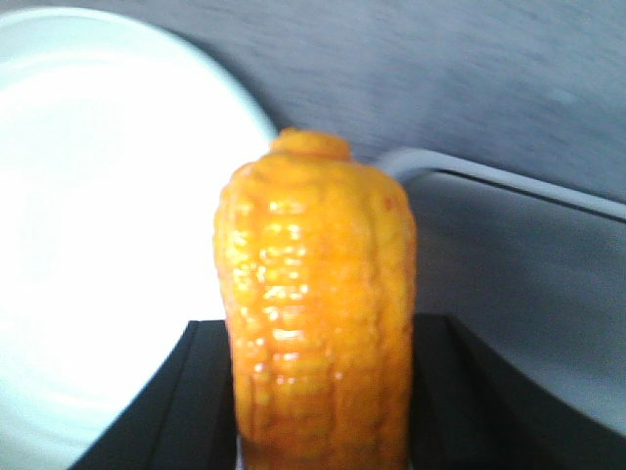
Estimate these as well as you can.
### Verify: the spot at pixel <381, 265> has smaller depth from the camera than the spot at pixel <286, 124>. Answer in JSON.
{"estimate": true}

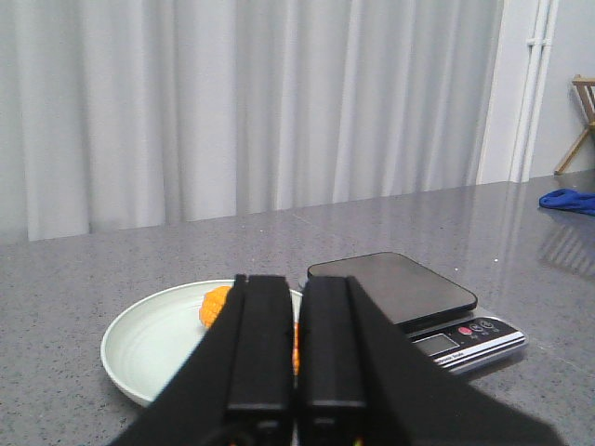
### Verify: the spot at pixel <580, 166> has smaller depth from the camera than the spot at pixel <227, 268>. Answer in JSON.
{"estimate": false}

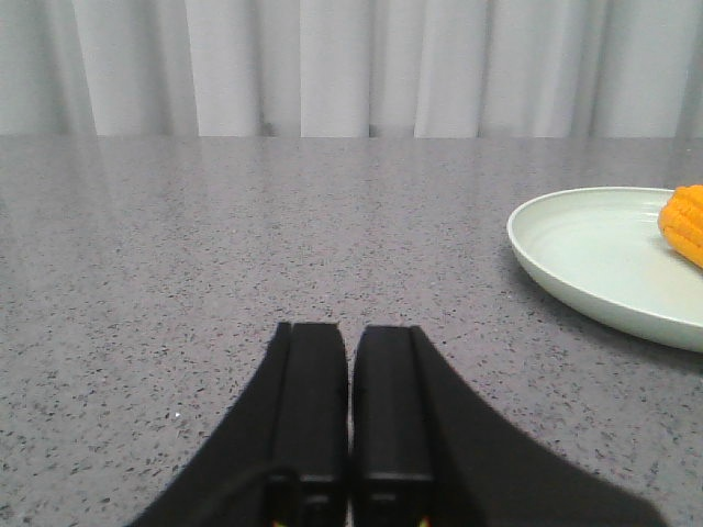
### Verify: the spot at pixel <573, 345> has smaller depth from the camera than the spot at pixel <605, 497>. Answer in JSON.
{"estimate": false}

